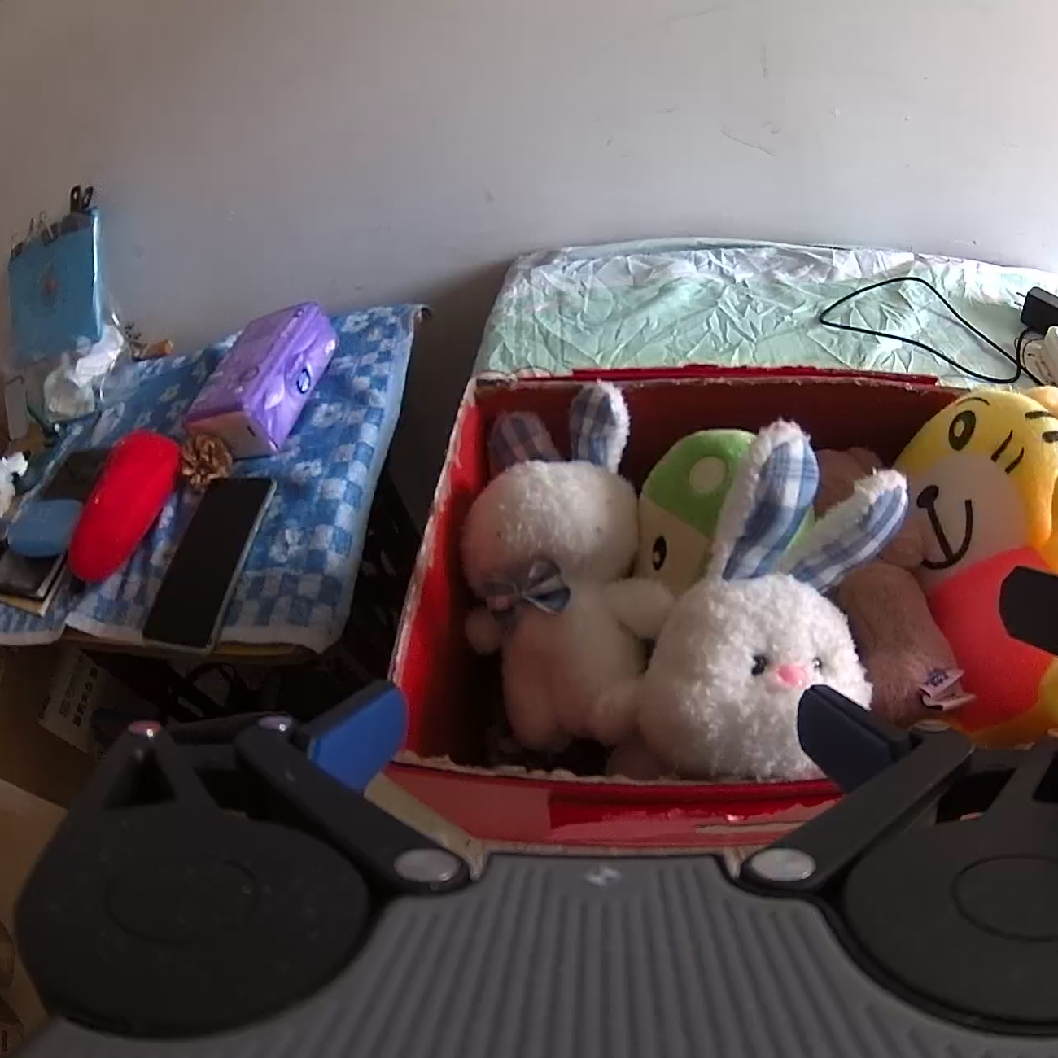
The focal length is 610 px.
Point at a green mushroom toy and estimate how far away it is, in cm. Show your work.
Location: (696, 497)
Endpoints: (653, 578), (710, 430)
Apparent size = √((710 - 653)² + (578 - 430)²) = 159 px
True size ≈ 6.2 cm
Depth = focal length · true size / apparent size = 610 · 6.2 / 159 = 23.8 cm
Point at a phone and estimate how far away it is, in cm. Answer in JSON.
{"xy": [212, 562], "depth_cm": 39.1}
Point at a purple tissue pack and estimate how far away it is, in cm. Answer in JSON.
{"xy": [264, 375], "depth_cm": 44.5}
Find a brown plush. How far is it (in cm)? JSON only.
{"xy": [891, 627], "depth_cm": 21.3}
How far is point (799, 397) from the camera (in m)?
0.273
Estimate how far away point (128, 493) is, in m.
0.390
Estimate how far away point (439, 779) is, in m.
0.171
